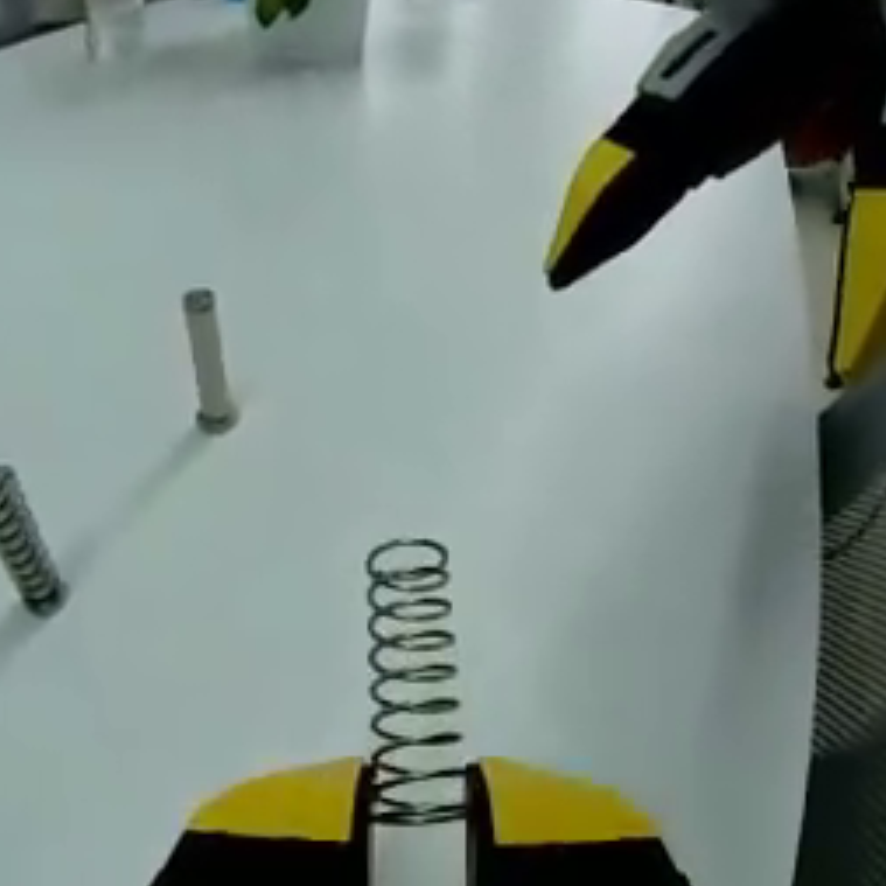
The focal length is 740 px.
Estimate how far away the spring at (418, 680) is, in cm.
21.9
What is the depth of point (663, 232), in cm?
45.5
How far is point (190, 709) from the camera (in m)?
0.20
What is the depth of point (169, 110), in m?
0.63
